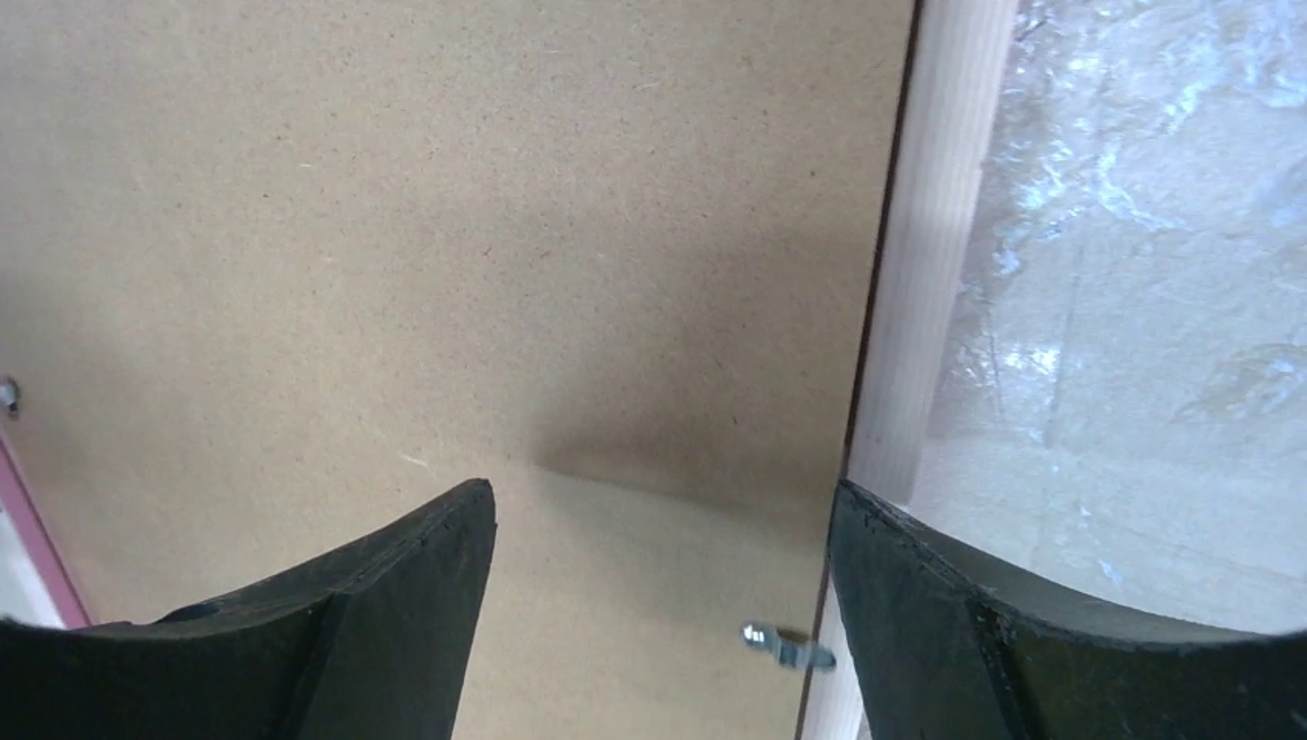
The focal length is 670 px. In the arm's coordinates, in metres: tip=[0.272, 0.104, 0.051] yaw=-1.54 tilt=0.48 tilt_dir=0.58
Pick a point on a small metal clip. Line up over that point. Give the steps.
Small metal clip: at (800, 654)
Where the gripper would land: (676, 461)
Offset right in the picture ≈ 0.034 m
Offset up in the picture ≈ -0.052 m
Picture right, in the arm's axes = (cos(yaw), sin(yaw)) = (cos(-1.54), sin(-1.54)) = (0.031, -1.000)
Picture up, in the arm's axes = (-sin(yaw), cos(yaw)) = (1.000, 0.031)
Move = offset right × picture right + offset up × picture up = 0.034 × (0.031, -1.000) + (-0.052) × (1.000, 0.031) = (-0.051, -0.036) m
Target = tip + move = (0.272, 0.104) + (-0.051, -0.036) = (0.221, 0.068) m
Length of the move = √((-0.051)² + (-0.036)²) = 0.062 m
Lined up to begin with (within 0.02 m)? 0.062 ≥ 0.02, so no
